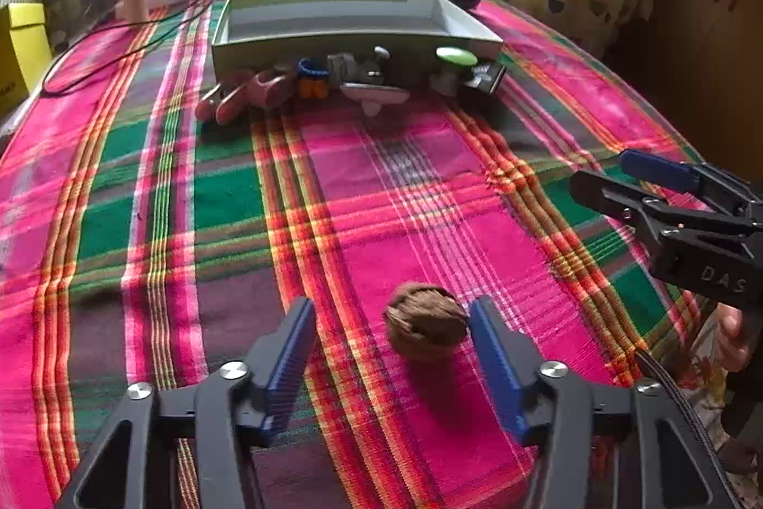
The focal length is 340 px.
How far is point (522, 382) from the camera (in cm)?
7.0
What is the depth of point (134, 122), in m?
0.189
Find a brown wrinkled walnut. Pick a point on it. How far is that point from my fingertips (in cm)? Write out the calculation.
Where the fingertips would meet: pixel (391, 305), depth ≈ 13.1 cm
Brown wrinkled walnut: pixel (424, 318), depth ≈ 10.8 cm
Ahead = object depth − fingertip depth = 10.8 − 13.1 = -2.3 cm
Right of the fingertips ≈ 1.1 cm
Down from the fingertips ≈ -0.1 cm
Straight-line distance = √(ahead² + right² + down²) = √((-2.3)² + 1.1² + (-0.1)²) = 2.6 cm
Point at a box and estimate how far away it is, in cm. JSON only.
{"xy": [265, 29], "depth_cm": 29.4}
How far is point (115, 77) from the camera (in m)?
0.226
